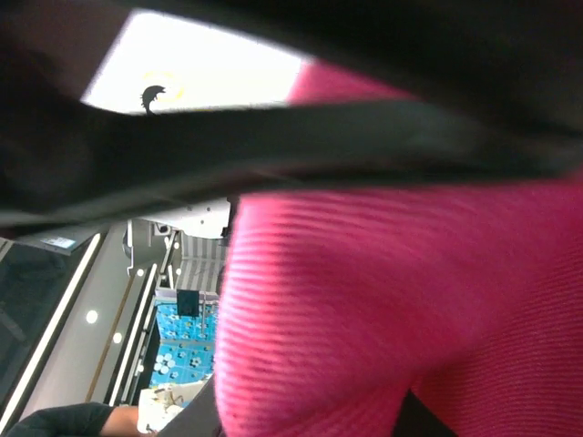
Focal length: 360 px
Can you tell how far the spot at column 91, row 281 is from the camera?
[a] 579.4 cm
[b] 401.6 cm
b
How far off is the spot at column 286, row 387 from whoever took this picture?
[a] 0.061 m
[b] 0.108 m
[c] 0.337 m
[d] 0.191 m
a
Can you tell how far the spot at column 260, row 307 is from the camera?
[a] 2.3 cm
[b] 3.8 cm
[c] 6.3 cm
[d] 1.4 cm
c
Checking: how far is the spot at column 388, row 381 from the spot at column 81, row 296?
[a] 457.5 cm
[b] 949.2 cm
a
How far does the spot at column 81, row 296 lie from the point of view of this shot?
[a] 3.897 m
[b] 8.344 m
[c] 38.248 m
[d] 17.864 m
a
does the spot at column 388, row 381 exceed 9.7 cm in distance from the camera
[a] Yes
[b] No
b
